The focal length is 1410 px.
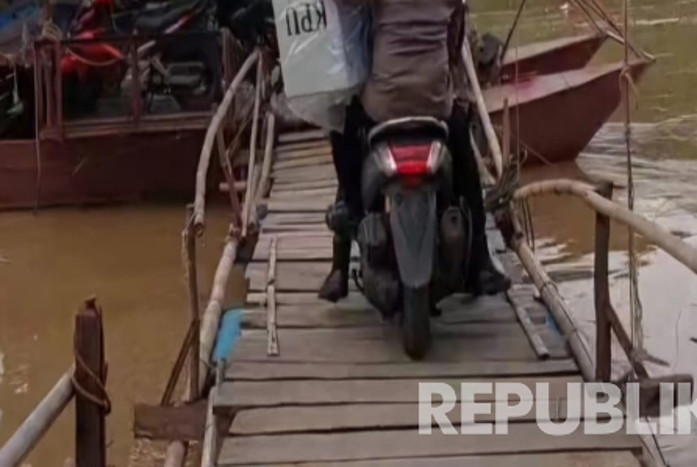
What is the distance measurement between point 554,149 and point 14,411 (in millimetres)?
4006

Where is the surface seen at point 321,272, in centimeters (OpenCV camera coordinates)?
(-10, 14, 495)

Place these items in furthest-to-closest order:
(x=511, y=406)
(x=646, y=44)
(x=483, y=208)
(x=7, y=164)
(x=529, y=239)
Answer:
(x=646, y=44), (x=7, y=164), (x=529, y=239), (x=483, y=208), (x=511, y=406)

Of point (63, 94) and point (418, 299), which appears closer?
point (418, 299)

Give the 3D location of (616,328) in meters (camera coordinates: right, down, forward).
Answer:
(0.73, 0.26, 3.84)

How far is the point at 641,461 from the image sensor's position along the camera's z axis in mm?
3332

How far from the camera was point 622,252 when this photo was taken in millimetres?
6555

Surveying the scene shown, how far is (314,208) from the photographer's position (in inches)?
233

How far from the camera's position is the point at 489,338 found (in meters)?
4.22

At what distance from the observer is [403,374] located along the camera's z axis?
12.9 feet

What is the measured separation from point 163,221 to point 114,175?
45 centimetres

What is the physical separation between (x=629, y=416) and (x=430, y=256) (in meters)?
0.75

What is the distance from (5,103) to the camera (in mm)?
8086

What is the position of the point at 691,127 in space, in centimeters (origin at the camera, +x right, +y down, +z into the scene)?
(221, -68, 907)

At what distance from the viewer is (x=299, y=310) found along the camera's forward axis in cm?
452

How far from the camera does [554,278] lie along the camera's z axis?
20.7 feet

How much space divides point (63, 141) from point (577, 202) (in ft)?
9.10

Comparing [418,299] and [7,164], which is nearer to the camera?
[418,299]

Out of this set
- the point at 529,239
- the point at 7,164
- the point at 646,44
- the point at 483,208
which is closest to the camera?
the point at 483,208

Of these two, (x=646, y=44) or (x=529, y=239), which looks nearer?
(x=529, y=239)

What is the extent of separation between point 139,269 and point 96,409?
13.6ft

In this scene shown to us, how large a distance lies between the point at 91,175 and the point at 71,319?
1.76m

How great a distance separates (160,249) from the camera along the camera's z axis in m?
6.98
